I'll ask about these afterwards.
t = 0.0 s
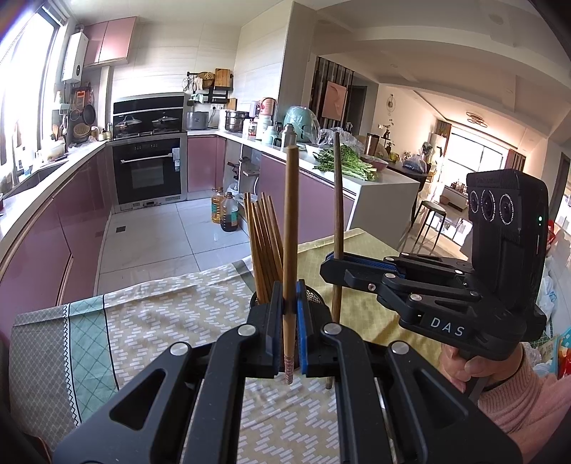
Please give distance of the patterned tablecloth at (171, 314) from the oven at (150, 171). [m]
2.19 metres.

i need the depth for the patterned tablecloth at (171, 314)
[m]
0.29 metres.

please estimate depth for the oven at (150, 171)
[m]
1.93 metres.

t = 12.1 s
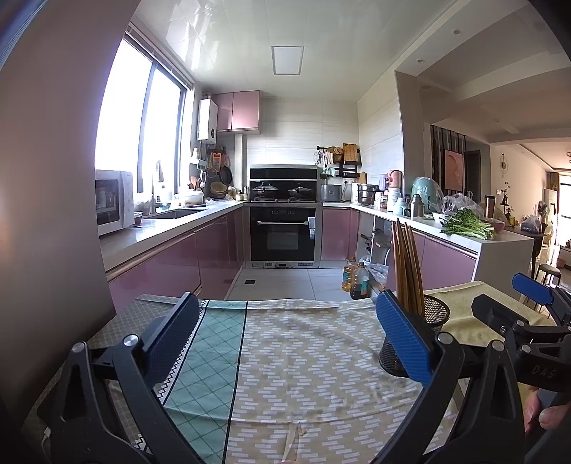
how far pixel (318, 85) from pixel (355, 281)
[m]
2.34 metres.

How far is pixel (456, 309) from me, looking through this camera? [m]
0.36 metres.

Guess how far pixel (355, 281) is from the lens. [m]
1.89 metres.

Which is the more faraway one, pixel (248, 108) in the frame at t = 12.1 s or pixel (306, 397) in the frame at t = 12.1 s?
Pixel (248, 108) in the frame at t = 12.1 s.

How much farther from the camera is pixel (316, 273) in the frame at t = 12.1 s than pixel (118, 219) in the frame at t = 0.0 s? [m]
0.69 metres.

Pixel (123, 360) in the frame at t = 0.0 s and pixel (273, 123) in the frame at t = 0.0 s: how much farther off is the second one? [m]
1.54 metres.

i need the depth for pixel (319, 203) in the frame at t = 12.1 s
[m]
2.49 metres.

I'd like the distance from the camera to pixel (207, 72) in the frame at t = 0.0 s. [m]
2.09 metres.

